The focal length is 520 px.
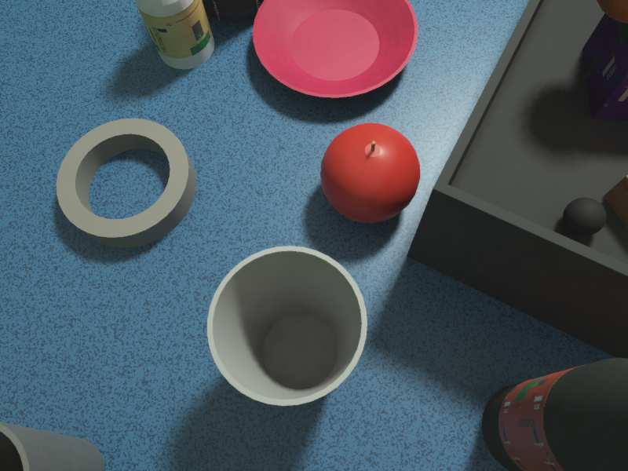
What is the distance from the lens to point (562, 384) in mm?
246

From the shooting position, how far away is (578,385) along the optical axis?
0.231 metres

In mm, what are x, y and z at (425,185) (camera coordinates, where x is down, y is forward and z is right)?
(-41, 426, 92)

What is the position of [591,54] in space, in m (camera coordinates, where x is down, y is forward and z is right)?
(-0.155, 0.444, 0.237)

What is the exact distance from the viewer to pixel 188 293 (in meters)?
0.402

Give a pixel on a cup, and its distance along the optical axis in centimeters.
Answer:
[286, 326], 38.6 centimeters

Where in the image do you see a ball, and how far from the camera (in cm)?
(584, 217), 37.9 cm

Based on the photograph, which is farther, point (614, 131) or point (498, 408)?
point (614, 131)

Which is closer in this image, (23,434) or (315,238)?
(23,434)

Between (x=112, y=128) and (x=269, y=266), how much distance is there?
8.45 inches

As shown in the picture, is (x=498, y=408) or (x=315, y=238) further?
(x=315, y=238)

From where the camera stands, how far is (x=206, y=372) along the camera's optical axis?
14.96 inches

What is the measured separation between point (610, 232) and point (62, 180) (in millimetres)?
432

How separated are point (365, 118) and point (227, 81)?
5.15 inches

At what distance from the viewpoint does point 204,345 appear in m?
0.387

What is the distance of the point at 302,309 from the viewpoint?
14.96 inches

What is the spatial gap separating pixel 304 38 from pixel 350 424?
33.6 centimetres

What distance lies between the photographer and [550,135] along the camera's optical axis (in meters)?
0.434

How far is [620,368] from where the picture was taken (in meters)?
0.223

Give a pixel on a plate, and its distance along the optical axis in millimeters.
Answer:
(334,43), 476 millimeters
